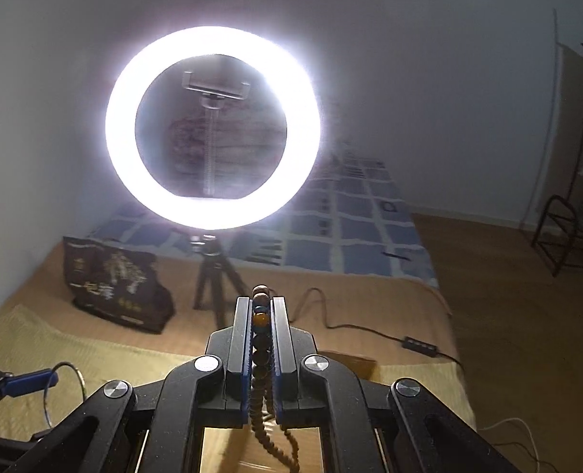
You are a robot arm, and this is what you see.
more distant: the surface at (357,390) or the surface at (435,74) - The surface at (435,74).
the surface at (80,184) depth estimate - 70.8 centimeters.
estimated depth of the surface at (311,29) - 124.3 centimeters.
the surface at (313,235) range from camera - 81.6 centimeters.
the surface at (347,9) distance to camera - 115.7 centimeters.
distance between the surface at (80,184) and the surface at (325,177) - 91.8 centimeters.
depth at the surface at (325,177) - 120.6 centimeters.
